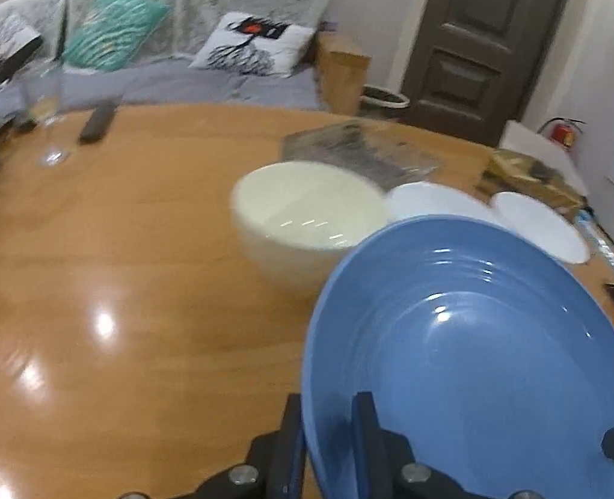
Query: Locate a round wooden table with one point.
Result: (123, 292)
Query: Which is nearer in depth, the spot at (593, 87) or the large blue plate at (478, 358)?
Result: the large blue plate at (478, 358)
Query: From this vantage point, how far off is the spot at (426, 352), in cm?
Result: about 15.4 cm
